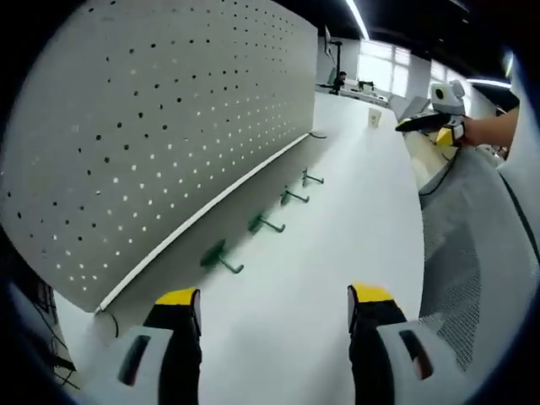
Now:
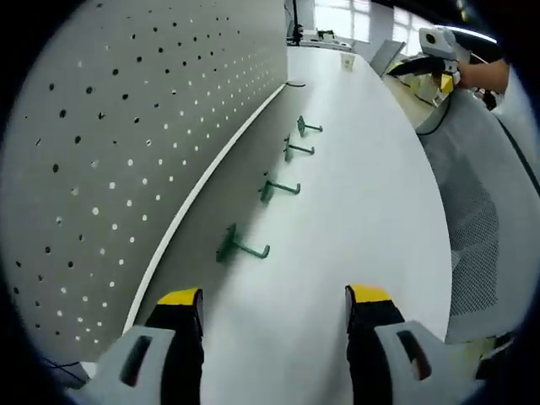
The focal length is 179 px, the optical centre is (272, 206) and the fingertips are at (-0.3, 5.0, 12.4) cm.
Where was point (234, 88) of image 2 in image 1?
[254, 133]
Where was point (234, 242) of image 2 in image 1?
[218, 255]
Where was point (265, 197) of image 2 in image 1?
[253, 229]
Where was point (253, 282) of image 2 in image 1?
[222, 289]
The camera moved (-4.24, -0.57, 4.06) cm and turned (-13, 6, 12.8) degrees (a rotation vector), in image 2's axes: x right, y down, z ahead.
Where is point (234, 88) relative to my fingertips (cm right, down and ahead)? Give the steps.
In image 1: (254, 133)
Lens distortion: too large to triangulate
Depth by eye ≈ 22.7 cm
Right of the camera ≈ -5.8 cm
Down from the camera ≈ -18.2 cm
From the fingertips = (right, down, depth) - fingertips = (-5.8, -18.2, 22.7) - (-0.3, 5.0, 12.4) = (-5.5, -23.2, 10.3) cm
Between the fingers? no
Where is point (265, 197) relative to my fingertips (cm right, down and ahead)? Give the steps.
In image 1: (253, 229)
Lens distortion: small
Without the rotation = (253, 229) rotated by (13, -6, -12.8) degrees = (235, 194)
Disparity in x = 235 - 265 = -30 px
Pixels from centre = 235 - 272 = -37 px
Depth = (focal length * move right - pixels from centre * move ahead) / disparity = (179 * (-4.24) - (-37) * 4.06) / (-30) = (-758.96 - (-150.22)) / (-30) = -608.74 / (-30) = 20.3 cm
Right of the camera = (x - centre x) * depth / focal length = (265 - 272) * 20.3 / 179 = -0.8 cm
Down from the camera = (y - centre y) * depth / focal length = (197 - 206) * 20.3 / 179 = -1.0 cm
From the fingertips = (right, down, depth) - fingertips = (-0.8, -1.0, 20.3) - (-0.3, 5.0, 12.4) = (-0.5, -6.0, 7.9) cm
Between the fingers? no
